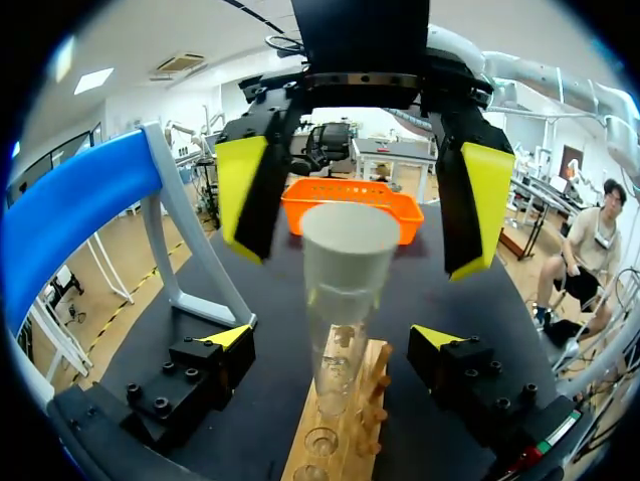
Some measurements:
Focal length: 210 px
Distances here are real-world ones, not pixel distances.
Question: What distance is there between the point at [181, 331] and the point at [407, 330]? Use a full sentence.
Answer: The Euclidean distance from the point at [181, 331] to the point at [407, 330] measures 32.6 cm.

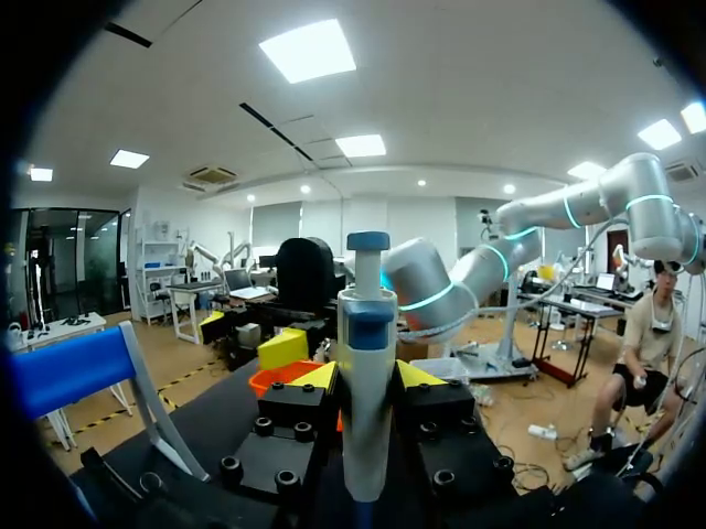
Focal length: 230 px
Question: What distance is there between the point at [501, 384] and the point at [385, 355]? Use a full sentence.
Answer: The Euclidean distance from the point at [501, 384] to the point at [385, 355] measures 220.7 cm.

